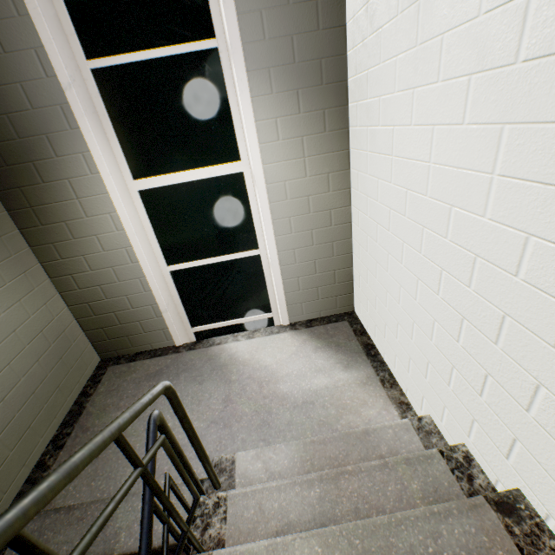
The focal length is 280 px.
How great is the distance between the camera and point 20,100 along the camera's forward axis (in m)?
2.04

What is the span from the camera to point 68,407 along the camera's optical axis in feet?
8.65

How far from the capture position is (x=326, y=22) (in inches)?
79.1

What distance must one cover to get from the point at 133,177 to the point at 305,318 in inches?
89.6

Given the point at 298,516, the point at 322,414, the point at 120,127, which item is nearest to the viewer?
the point at 298,516

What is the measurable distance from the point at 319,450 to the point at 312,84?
2.66 meters

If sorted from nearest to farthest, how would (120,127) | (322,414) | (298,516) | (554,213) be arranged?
(554,213) < (298,516) < (322,414) < (120,127)

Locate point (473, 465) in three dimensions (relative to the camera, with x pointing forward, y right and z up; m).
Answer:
(1.44, 1.02, -0.98)

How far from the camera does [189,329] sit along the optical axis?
3348 millimetres

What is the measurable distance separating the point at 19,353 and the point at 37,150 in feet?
5.35

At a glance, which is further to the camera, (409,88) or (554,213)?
(409,88)

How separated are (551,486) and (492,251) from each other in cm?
90

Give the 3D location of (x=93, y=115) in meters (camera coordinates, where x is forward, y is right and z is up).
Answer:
(2.19, -1.46, 1.28)

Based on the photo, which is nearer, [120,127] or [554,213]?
[554,213]

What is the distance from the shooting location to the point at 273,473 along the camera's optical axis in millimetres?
1722

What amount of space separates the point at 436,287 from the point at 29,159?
10.2 ft

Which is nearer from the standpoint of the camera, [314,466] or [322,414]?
[314,466]

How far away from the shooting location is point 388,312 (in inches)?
89.4

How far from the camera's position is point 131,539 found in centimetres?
168

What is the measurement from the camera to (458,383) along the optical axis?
149cm

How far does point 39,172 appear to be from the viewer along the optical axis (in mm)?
2266

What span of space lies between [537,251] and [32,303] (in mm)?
3409

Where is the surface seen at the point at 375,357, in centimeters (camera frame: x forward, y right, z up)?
(261, 92, -75)
